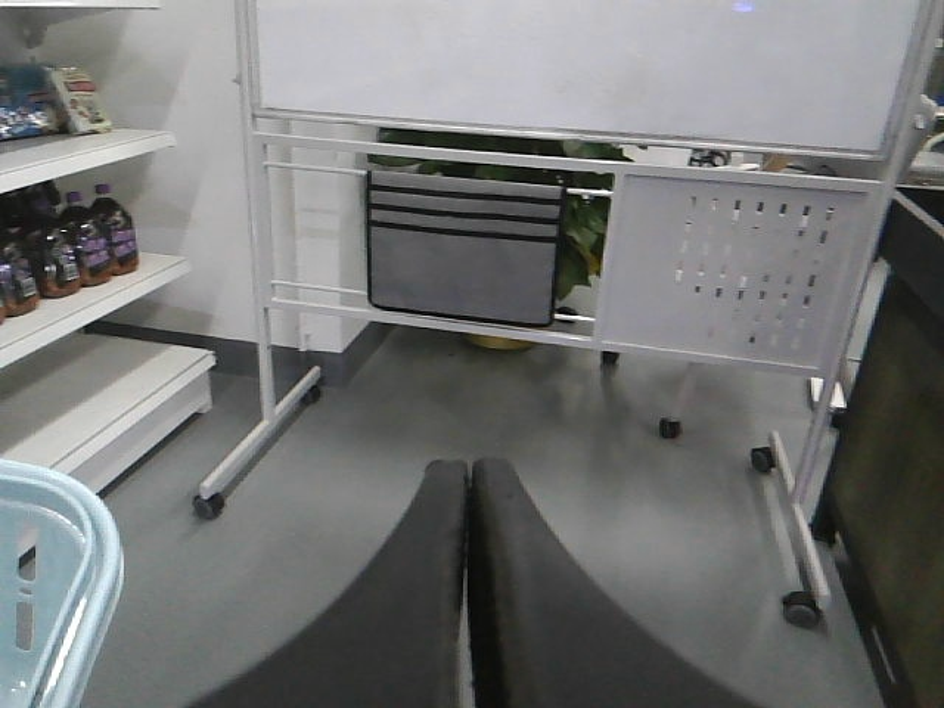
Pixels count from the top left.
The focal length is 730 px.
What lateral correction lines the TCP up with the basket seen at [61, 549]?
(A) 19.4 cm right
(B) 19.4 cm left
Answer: B
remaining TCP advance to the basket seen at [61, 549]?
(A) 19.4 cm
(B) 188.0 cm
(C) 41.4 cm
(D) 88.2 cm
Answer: A
